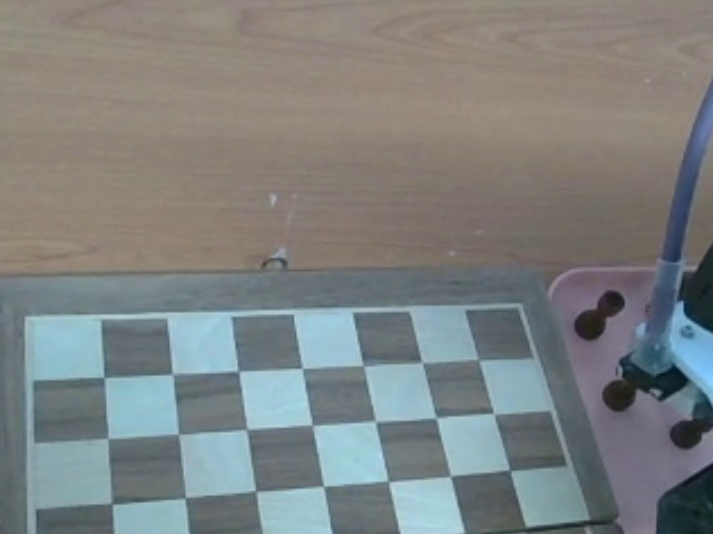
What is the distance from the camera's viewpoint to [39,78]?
1.664ft

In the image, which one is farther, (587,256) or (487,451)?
(587,256)

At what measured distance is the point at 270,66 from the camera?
56.0cm

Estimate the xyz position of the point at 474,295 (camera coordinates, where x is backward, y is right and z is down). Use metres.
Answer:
(-0.470, 0.062, 0.016)

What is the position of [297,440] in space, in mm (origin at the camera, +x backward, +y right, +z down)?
(-396, -27, 79)

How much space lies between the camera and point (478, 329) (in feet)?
1.502

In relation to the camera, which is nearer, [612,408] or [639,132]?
[612,408]

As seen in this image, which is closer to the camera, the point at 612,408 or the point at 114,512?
the point at 114,512

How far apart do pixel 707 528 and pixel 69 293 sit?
0.949 feet

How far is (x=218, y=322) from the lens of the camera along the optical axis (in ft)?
1.377

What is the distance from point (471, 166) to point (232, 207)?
0.157 m

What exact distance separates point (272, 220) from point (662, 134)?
0.292 metres

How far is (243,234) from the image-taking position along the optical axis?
0.483 meters

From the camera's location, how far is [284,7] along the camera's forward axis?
1.948 ft

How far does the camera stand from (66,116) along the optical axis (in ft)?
1.632

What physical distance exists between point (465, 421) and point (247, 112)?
0.231m

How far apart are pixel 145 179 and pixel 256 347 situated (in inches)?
5.07

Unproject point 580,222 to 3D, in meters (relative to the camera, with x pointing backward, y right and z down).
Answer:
(-0.553, 0.137, -0.026)

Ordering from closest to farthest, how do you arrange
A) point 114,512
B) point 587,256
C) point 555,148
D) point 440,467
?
point 114,512, point 440,467, point 587,256, point 555,148

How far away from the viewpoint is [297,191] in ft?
1.671

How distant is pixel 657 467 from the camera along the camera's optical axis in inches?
18.31

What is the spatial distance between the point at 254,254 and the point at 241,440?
0.399 feet

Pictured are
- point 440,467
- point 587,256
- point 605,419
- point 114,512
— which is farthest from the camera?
point 587,256
